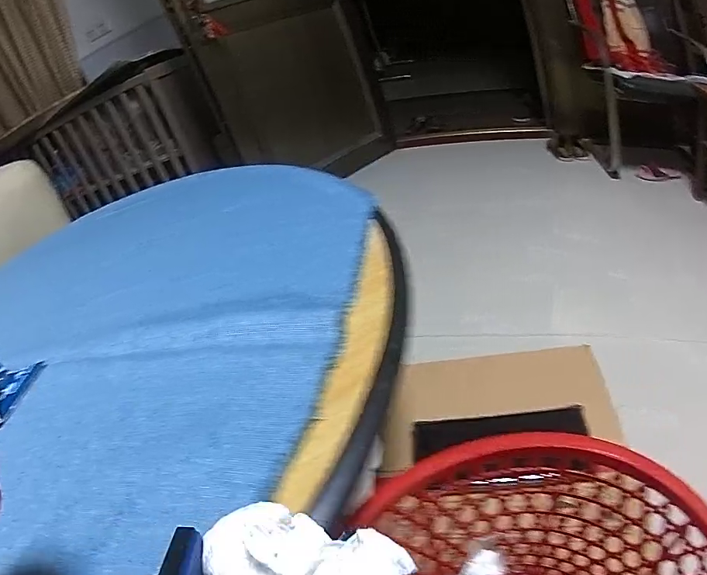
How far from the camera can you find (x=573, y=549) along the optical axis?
255 millimetres

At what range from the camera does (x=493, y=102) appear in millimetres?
3124

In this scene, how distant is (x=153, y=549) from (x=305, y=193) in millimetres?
393

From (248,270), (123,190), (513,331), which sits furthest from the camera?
(123,190)

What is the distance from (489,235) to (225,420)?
5.016ft

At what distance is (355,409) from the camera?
22.8 centimetres

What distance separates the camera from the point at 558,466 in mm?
246

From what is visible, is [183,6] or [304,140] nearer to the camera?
[183,6]

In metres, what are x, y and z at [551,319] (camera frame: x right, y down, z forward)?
(0.537, 0.058, 1.220)

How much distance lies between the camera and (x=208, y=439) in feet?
0.757

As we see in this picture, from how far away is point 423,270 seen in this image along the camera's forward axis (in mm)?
1532

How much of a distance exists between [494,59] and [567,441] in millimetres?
3772

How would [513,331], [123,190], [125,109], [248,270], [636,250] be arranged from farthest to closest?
[123,190] → [125,109] → [636,250] → [513,331] → [248,270]

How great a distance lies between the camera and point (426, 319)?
132.3 centimetres

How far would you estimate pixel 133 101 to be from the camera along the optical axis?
6.414 feet

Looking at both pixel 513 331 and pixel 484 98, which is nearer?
pixel 513 331

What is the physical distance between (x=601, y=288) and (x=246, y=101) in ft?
4.966

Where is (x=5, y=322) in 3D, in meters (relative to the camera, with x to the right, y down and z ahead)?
(-0.419, 0.019, 0.472)

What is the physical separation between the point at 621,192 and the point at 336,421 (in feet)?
6.550

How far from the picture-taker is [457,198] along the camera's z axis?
194.5 centimetres

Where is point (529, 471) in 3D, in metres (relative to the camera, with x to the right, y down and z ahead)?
(0.106, 0.099, 0.251)

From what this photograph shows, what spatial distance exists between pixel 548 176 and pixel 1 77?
137.30 inches

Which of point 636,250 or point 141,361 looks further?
point 636,250
